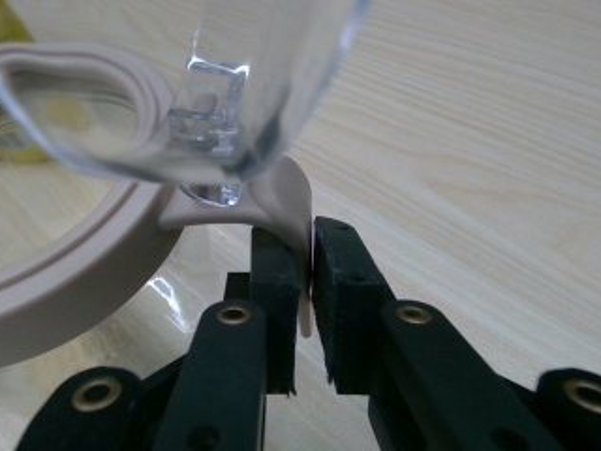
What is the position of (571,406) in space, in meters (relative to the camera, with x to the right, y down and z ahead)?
(0.036, 0.024, 0.057)

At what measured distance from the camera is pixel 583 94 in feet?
0.808

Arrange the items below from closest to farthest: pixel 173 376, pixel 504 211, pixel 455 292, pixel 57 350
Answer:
pixel 173 376 → pixel 57 350 → pixel 455 292 → pixel 504 211

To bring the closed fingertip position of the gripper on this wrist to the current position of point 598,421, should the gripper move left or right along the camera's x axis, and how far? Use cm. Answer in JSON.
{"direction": "right", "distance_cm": 3.9}

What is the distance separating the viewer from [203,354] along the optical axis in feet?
0.198

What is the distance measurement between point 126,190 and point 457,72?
234 millimetres

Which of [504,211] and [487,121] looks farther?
[487,121]

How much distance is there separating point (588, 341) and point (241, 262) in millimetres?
134

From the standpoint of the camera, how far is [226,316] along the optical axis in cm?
7.1

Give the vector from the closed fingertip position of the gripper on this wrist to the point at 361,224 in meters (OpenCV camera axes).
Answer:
(0.028, -0.007, 0.075)

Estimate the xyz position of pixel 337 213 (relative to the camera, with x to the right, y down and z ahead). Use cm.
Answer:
(1.6, -0.6, 19.1)

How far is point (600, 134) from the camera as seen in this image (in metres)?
0.227

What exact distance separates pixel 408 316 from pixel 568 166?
18.4 cm

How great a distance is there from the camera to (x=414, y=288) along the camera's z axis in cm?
16.9

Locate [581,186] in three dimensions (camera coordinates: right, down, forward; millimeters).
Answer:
(132, -18, 204)

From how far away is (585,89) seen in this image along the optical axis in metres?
0.250

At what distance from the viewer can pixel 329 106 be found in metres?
0.238

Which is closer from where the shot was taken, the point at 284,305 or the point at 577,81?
the point at 284,305

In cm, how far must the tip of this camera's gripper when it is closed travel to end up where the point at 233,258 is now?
6.8

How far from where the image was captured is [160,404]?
0.204ft

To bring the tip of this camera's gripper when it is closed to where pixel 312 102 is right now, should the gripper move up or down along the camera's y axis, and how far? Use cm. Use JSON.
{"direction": "up", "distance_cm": 7.4}

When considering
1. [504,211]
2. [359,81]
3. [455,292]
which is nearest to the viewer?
[455,292]

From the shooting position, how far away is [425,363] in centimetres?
6.1

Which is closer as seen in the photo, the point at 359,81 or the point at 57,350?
the point at 57,350

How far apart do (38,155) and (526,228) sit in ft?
0.804

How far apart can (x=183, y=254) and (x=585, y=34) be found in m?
0.298

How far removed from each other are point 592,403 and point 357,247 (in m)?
0.046
